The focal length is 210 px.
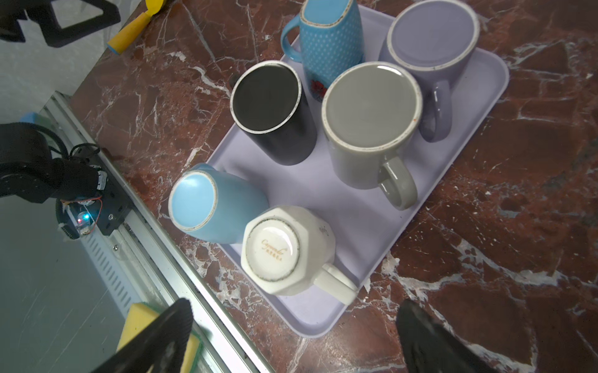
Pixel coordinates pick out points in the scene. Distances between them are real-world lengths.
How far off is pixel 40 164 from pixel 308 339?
16.54 inches

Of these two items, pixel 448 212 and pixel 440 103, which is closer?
pixel 440 103

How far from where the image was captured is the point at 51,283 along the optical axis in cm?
38.5

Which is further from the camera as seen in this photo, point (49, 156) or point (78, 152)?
point (78, 152)

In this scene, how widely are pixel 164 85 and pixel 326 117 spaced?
1.271 ft

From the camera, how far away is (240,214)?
0.760 ft

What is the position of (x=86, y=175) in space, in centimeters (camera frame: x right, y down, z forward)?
(-35.1, -2.1, 36.1)

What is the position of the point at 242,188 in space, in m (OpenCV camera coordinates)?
(-0.056, 0.001, 0.243)

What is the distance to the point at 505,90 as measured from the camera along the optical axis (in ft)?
0.805

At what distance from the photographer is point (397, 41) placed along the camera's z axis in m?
0.201

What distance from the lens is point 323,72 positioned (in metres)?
0.248

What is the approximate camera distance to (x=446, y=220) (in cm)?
23.6

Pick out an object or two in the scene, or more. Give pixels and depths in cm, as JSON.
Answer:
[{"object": "white mug", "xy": [284, 252], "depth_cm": 16.5}, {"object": "light blue mug", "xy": [207, 207], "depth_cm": 20.2}]

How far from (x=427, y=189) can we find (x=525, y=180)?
94 mm

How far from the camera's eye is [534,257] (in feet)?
0.686

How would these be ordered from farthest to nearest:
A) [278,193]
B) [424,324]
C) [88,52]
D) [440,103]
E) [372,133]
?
1. [88,52]
2. [278,193]
3. [440,103]
4. [372,133]
5. [424,324]

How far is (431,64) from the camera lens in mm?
188

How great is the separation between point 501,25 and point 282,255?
371 millimetres
